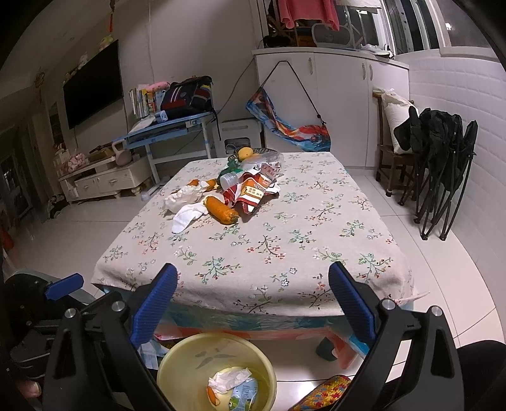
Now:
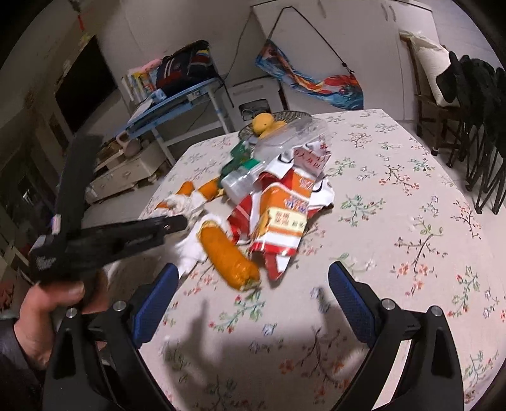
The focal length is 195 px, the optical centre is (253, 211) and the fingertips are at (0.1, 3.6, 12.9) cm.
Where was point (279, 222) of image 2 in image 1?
[250, 192]
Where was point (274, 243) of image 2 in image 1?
[247, 199]
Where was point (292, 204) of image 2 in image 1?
[257, 186]
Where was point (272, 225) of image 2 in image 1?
[247, 192]
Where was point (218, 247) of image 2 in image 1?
[217, 204]
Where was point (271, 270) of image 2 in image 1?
[244, 210]
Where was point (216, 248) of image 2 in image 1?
[215, 204]
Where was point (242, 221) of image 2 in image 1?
[231, 195]
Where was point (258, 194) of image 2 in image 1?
[241, 184]
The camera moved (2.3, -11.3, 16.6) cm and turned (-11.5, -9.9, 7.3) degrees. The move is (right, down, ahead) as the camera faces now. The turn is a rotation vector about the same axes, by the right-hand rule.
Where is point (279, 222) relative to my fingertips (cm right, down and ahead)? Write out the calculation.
In image 1: (250, 192)
Lens distortion: small
Corrected for the turn = (250, 192) rotated by (11.5, 9.9, -7.3) degrees = (279, 149)
Shift in y = 149 - 222 = -73 px
Pixels from centre = 149 - 211 = -62 px
Depth = (focal length * move down - pixels from centre * move ahead) / shift = (195 * (-11.3) - (-62) * 16.6) / (-73) = (-2203.5 - (-1029.2)) / (-73) = -1174.3 / (-73) = 16.1 cm
Right of the camera = (x - centre x) * depth / focal length = (279 - 253) * 16.1 / 195 = 2.1 cm
Down from the camera = (y - centre y) * depth / focal length = (222 - 211) * 16.1 / 195 = 0.9 cm
From the fingertips = (right, down, depth) - fingertips = (2.1, 0.9, 16.1) - (0.1, 3.6, 12.9) = (2.0, -2.7, 3.2) cm
If I closed now, would that point be between the fingertips? no
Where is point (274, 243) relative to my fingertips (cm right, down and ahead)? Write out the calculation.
In image 1: (247, 199)
Lens distortion: small
Corrected for the turn = (247, 199) rotated by (11.5, 9.9, -7.3) degrees = (277, 157)
Shift in y = 157 - 243 = -86 px
Pixels from centre = 157 - 211 = -54 px
Depth = (focal length * move down - pixels from centre * move ahead) / shift = (195 * (-11.3) - (-54) * 16.6) / (-86) = (-2203.5 - (-896.4)) / (-86) = -1307.1 / (-86) = 15.2 cm
Right of the camera = (x - centre x) * depth / focal length = (274 - 253) * 15.2 / 195 = 1.6 cm
Down from the camera = (y - centre y) * depth / focal length = (243 - 211) * 15.2 / 195 = 2.5 cm
From the fingertips = (right, down, depth) - fingertips = (1.6, 2.5, 15.2) - (0.1, 3.6, 12.9) = (1.5, -1.1, 2.3) cm
If I closed now, would that point be between the fingertips? no
